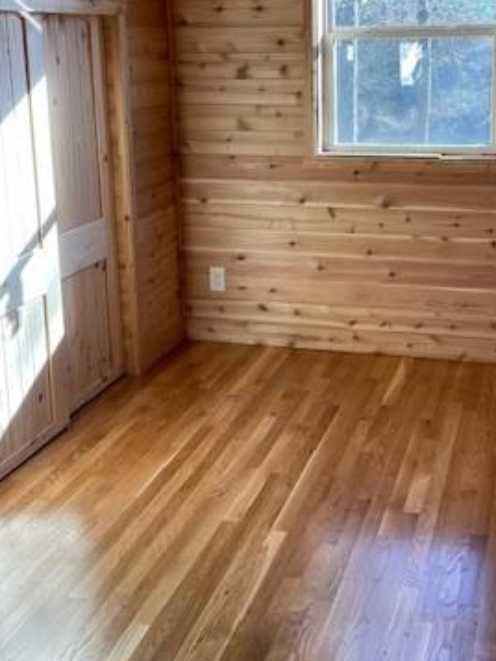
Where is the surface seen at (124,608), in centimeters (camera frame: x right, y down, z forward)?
(-36, 82, 278)

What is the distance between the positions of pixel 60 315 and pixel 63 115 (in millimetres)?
878

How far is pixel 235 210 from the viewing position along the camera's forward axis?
4782mm

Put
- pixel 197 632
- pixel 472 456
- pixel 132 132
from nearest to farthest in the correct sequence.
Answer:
pixel 197 632, pixel 472 456, pixel 132 132

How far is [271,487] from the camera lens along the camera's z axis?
136 inches

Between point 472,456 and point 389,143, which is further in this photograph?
point 389,143

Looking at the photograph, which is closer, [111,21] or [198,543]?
[198,543]

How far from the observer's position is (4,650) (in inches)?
104

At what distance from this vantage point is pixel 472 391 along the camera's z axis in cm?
422

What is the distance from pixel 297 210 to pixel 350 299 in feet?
1.82

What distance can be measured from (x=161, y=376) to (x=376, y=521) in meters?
1.72

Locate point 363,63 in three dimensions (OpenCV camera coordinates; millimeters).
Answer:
(584, -1350, 4356)

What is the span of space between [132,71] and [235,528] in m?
2.28

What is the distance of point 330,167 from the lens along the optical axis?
4.50 m

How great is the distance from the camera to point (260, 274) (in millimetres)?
4854

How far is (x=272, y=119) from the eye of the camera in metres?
4.53

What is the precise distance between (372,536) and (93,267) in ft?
6.32

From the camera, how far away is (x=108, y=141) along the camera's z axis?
4.24 meters

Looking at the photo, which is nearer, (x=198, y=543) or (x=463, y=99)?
(x=198, y=543)

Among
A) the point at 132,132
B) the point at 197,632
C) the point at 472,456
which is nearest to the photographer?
the point at 197,632

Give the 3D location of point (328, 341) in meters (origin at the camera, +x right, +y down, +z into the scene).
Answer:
(0.44, 0.06, 4.84)

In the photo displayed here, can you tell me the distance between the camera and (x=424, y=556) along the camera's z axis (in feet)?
9.75

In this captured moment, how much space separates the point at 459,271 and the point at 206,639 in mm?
2470
